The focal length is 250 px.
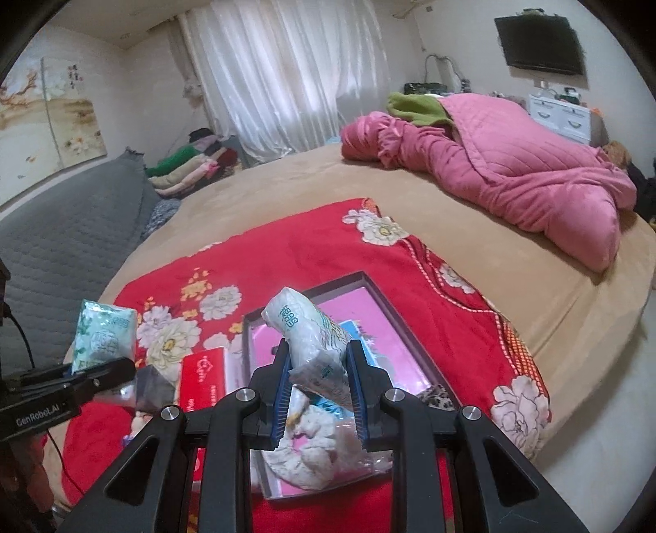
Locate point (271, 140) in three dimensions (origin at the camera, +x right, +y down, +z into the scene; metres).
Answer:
(-0.557, -1.502, 2.388)

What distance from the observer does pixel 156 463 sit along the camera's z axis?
0.043 metres

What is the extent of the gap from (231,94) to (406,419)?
295.6cm

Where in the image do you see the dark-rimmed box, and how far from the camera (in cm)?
[403,336], 33.3 cm

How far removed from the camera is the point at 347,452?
20.3 cm

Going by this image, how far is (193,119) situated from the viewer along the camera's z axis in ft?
6.843

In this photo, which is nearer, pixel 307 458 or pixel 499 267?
pixel 307 458

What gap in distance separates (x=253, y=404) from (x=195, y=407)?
22.2cm

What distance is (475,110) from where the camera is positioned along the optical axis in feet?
2.116

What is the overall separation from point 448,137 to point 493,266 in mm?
613

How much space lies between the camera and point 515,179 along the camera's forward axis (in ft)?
1.412

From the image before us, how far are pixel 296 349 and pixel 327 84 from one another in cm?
303.2

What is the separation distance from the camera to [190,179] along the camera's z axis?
163.3cm

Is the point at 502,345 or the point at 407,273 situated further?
the point at 407,273

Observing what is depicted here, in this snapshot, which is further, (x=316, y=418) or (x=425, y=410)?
(x=316, y=418)

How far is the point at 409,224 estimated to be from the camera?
0.578 m

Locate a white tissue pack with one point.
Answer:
[308,328]

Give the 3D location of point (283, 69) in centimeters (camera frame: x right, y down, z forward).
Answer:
(-41.3, -222.3, 196.2)

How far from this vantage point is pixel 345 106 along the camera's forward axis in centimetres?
239.7
